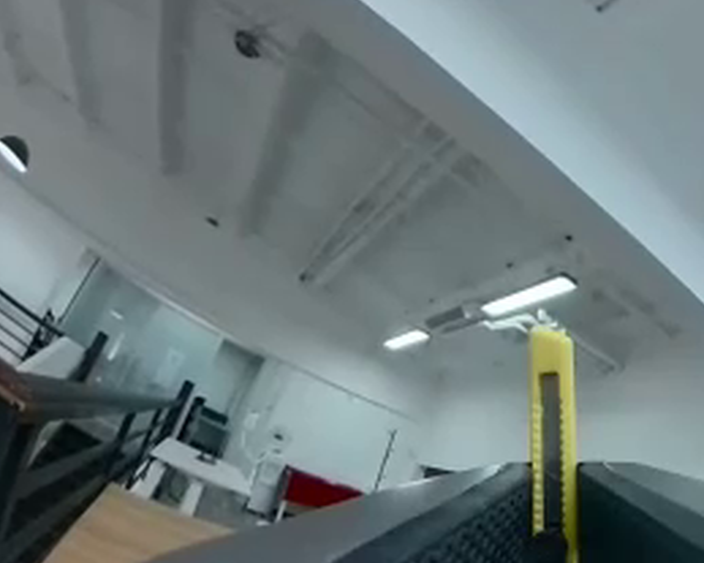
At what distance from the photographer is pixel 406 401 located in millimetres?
6002

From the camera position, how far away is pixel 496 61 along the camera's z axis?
1027 millimetres

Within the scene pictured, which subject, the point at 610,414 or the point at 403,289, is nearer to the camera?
the point at 610,414

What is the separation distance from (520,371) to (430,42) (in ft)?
14.477

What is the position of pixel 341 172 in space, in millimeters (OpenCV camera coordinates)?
(-128, -983, 3909)

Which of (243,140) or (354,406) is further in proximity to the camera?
(354,406)

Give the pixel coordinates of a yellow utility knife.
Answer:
(550, 485)

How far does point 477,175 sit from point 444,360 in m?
3.821

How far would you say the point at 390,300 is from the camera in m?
5.775

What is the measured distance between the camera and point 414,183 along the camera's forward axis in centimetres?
331.2

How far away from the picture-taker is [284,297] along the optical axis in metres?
5.965

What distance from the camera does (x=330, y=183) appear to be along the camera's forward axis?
163.49 inches

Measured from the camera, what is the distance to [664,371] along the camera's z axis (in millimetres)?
2827

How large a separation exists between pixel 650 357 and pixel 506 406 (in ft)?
6.415

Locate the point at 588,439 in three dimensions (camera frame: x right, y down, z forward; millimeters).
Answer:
(2062, 1544, 3291)

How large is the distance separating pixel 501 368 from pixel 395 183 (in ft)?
9.433

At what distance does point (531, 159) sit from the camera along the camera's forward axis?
1080 mm
